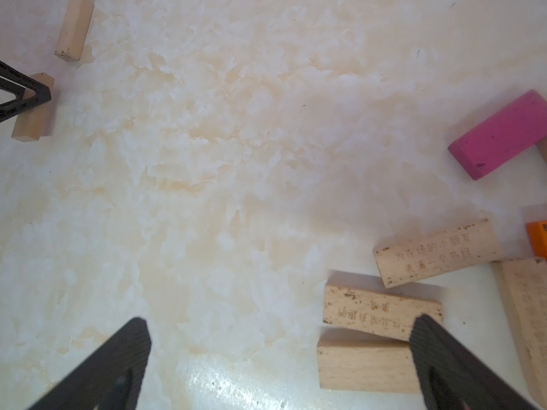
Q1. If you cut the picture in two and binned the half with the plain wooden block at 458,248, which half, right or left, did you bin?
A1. right

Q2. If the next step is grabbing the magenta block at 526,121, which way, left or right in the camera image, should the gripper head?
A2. right

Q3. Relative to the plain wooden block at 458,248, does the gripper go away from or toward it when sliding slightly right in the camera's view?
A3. toward

